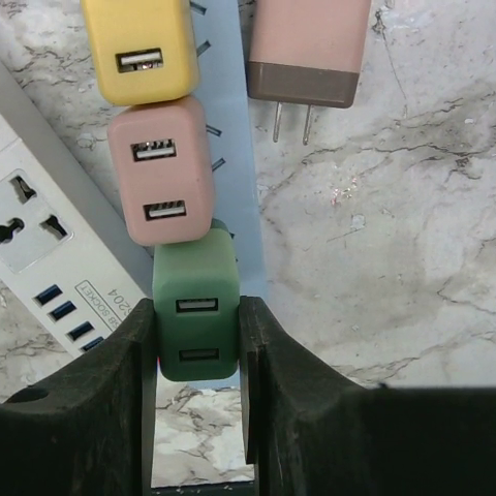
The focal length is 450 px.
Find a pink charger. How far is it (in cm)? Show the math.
Location: (157, 136)
Edges: (151, 104), (179, 241)
Size in the image = √((179 - 151)² + (241 - 104)²) = 140 px
True size ≈ 4.0 cm
Distance from the camera = focal length · true size / size in the image = 450 · 4.0 / 140 = 12.9 cm
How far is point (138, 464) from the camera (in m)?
0.088
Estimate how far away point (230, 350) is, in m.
0.137
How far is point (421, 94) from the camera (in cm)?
19.0
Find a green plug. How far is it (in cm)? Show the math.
Location: (196, 288)
Edges: (196, 241), (196, 379)
Size in the image = 379 - 241 = 138 px
True size ≈ 4.3 cm
Distance from the camera = focal length · true size / size in the image = 450 · 4.3 / 138 = 14.0 cm
